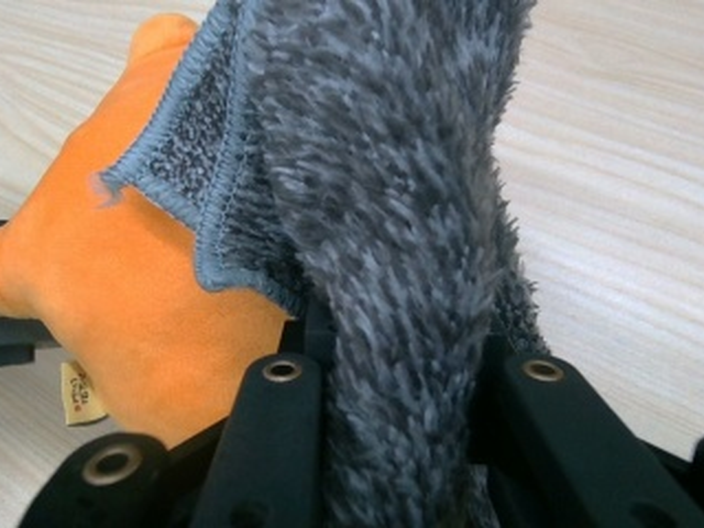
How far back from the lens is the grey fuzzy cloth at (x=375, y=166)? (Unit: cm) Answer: 7.3
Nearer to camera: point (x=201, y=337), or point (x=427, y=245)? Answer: point (x=427, y=245)
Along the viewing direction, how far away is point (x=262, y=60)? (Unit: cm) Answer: 7.6
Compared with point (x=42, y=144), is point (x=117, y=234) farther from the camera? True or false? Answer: False.
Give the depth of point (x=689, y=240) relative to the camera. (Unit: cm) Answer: 19.9
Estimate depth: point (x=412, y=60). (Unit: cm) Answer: 7.2
